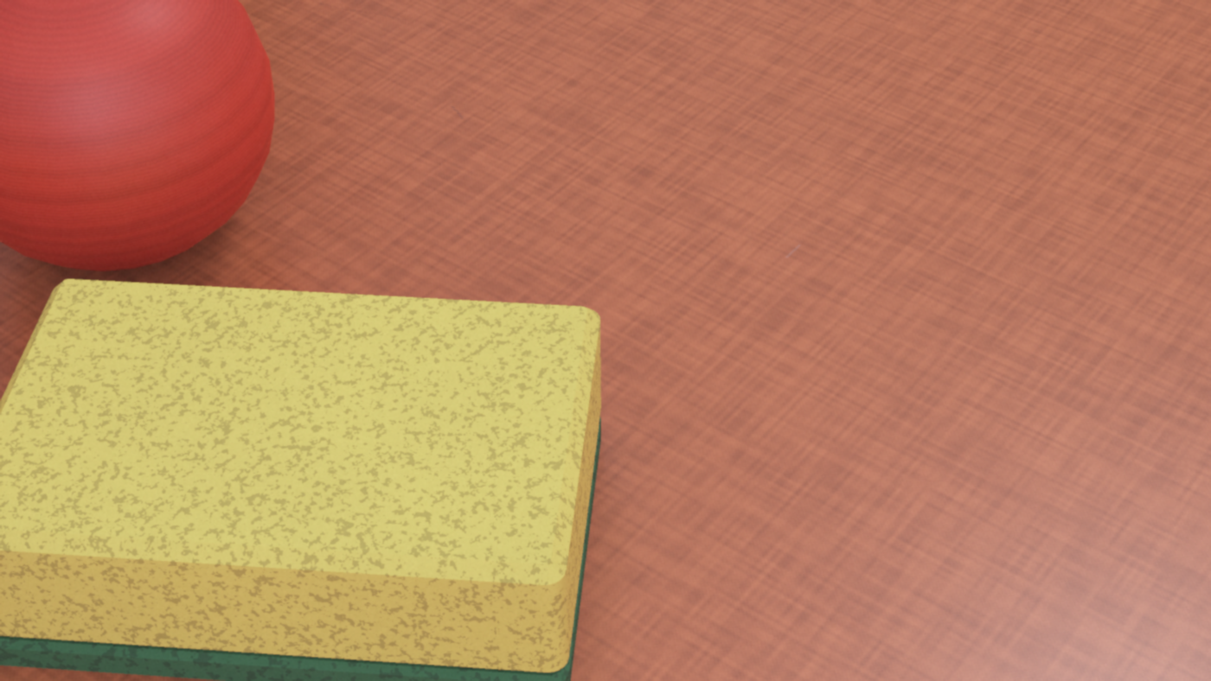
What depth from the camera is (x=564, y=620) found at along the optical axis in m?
0.25

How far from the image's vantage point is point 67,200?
0.30 metres

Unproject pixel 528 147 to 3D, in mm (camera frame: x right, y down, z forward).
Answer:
(-15, -38, 365)

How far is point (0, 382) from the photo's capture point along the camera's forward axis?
31.6cm

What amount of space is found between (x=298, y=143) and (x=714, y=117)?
8.3 cm

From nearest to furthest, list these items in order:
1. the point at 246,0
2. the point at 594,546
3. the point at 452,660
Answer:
the point at 452,660 → the point at 594,546 → the point at 246,0

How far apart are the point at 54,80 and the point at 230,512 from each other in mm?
87

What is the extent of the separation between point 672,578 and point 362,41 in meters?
0.16

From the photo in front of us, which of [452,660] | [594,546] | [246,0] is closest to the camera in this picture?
[452,660]

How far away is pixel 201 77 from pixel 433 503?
0.312ft

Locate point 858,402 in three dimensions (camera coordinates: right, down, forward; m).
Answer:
(0.042, 0.010, 0.311)

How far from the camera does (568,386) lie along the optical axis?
0.895 ft

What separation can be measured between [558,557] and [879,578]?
0.193ft

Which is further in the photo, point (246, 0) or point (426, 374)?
point (246, 0)

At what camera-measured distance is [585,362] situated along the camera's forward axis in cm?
27.8

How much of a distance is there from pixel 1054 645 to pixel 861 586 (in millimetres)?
30

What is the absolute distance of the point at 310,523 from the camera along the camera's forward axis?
253 mm

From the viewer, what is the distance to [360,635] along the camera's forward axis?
0.26 m

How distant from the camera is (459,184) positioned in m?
0.36

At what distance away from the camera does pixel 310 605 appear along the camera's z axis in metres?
0.25

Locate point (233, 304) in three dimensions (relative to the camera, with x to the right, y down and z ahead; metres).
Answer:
(-0.057, -0.006, 0.287)
